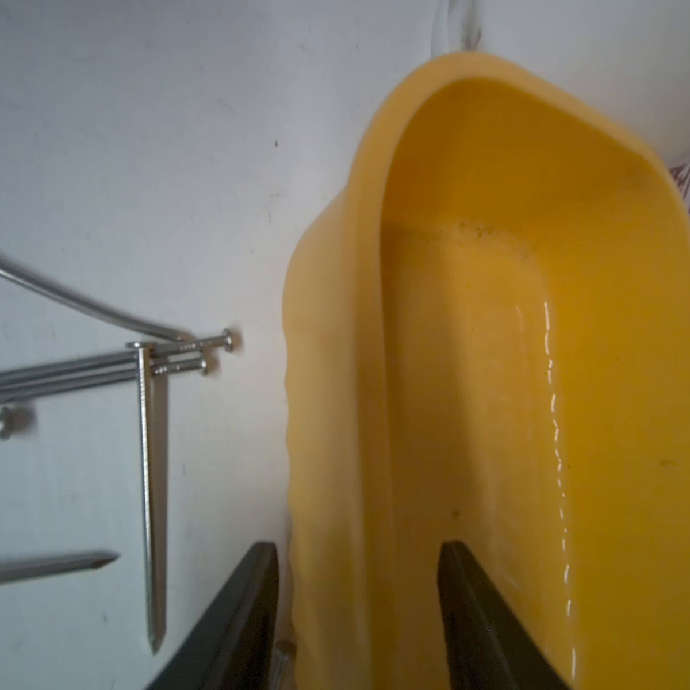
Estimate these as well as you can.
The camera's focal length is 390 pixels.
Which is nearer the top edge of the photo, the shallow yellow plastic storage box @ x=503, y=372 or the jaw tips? the shallow yellow plastic storage box @ x=503, y=372
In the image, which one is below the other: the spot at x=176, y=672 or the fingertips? the spot at x=176, y=672
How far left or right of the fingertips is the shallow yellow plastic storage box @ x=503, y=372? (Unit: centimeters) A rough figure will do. right 7 centimeters
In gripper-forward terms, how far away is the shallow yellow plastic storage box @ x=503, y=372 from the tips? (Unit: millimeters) 89 millimeters
